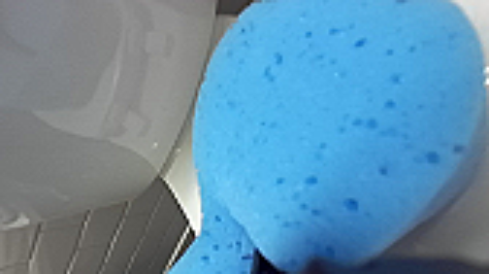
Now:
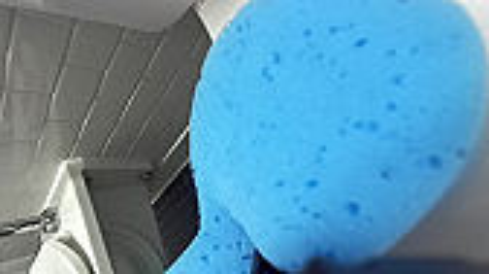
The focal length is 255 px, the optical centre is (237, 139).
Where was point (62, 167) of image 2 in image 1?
out of view
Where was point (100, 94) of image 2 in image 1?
[82, 244]
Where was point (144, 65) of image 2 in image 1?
[124, 204]
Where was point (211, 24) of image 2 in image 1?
[178, 193]
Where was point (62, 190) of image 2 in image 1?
out of view
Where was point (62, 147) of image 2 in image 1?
out of view
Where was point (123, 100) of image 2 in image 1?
[107, 241]
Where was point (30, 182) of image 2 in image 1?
out of view
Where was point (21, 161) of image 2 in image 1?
out of view
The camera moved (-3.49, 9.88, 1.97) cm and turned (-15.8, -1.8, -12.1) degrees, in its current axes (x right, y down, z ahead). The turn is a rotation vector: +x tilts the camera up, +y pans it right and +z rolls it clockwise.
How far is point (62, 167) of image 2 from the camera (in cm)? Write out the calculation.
Same point in image 1: out of view, so can't triangulate
Depth ≈ 71.2 cm
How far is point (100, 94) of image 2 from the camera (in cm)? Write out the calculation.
Same point in image 1: (82, 244)
Lens distortion: small
Corrected for the turn = (82, 244) rotated by (15.8, 1.8, 12.1) degrees = (91, 137)
Parallax in y = 137 − 94 = 43 px
Pixels from centre = 137 − 139 = -2 px
Depth = (focal length × move down − pixels from centre × move ahead) / parallax = (255 × 9.88 − (-2) × 1.97) / 43 = (2519.4 − (-3.94)) / 43 = 2523.34 / 43 = 58.7 cm
